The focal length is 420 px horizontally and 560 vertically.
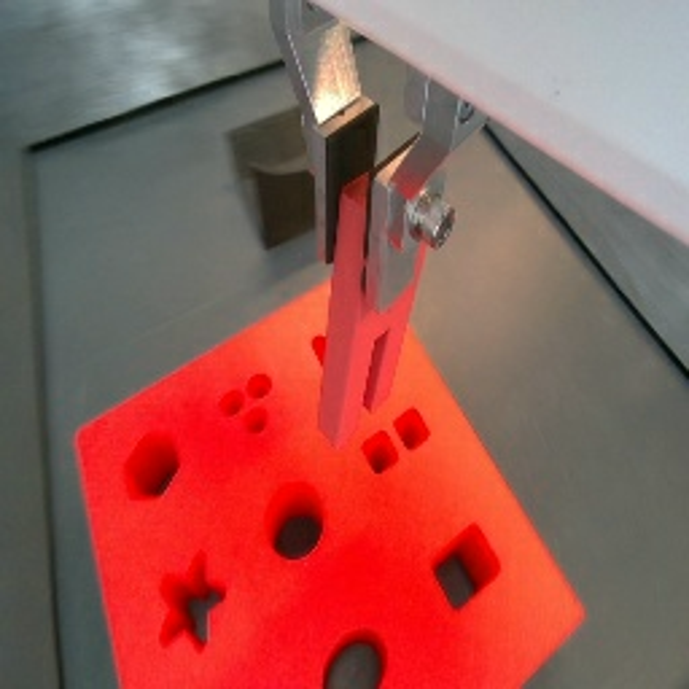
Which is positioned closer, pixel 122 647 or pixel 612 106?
pixel 612 106

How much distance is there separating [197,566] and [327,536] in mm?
78

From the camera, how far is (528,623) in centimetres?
22.9

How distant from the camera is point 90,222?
0.432m

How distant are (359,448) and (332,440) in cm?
8.0

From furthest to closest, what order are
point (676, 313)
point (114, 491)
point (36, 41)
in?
point (36, 41), point (676, 313), point (114, 491)

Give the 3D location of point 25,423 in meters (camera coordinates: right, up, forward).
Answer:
(-0.239, -0.044, 0.320)

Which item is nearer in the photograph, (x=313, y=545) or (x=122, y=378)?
(x=313, y=545)

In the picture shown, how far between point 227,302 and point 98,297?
12.2 cm

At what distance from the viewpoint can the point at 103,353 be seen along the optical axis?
36.4 cm

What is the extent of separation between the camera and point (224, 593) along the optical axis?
0.787ft

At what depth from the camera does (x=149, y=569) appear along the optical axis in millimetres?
240

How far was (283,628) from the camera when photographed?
0.228 m

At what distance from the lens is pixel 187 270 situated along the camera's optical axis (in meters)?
0.404

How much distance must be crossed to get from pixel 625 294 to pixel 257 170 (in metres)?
0.345

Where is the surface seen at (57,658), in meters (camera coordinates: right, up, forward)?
(-0.176, -0.148, 0.264)

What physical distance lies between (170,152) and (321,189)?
1.380 feet

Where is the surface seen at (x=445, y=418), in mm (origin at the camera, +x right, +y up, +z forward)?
(73, -36, 282)

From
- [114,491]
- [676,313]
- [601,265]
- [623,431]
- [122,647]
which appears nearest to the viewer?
[122,647]

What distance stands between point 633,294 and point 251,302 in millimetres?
349

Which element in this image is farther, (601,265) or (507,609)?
(601,265)

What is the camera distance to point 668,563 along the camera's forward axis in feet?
0.950

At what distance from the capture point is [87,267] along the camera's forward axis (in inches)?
15.98
